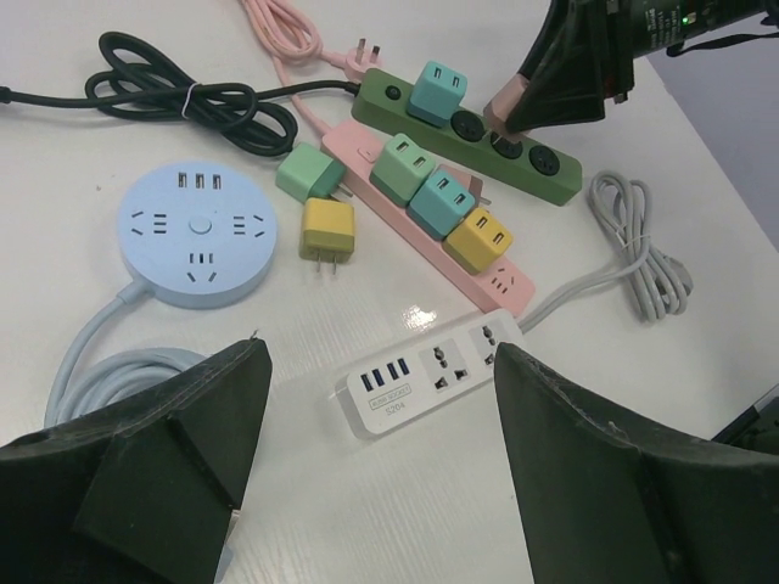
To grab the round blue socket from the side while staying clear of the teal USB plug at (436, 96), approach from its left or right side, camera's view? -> Left
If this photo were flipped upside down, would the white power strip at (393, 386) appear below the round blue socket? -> No
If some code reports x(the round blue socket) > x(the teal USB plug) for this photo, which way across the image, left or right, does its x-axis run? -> Left
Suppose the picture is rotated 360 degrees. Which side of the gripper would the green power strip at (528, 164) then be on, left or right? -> Right
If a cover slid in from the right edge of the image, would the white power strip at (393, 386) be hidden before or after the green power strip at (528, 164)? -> After
